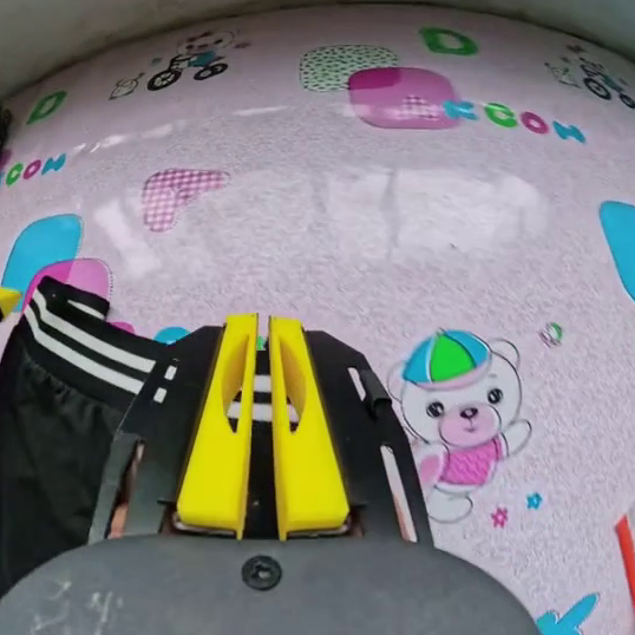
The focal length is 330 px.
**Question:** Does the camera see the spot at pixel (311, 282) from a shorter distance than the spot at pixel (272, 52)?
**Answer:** Yes.

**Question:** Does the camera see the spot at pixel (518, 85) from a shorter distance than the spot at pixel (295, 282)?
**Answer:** No.

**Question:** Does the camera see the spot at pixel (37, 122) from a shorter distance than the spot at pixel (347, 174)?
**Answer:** No.

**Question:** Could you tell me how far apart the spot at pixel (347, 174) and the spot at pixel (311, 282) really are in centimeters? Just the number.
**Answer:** 13.2

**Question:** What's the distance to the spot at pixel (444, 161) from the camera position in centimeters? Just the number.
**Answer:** 33.8

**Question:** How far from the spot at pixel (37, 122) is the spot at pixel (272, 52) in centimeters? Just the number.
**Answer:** 48.7

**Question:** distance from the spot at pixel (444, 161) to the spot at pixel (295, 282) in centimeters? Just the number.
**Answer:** 22.0

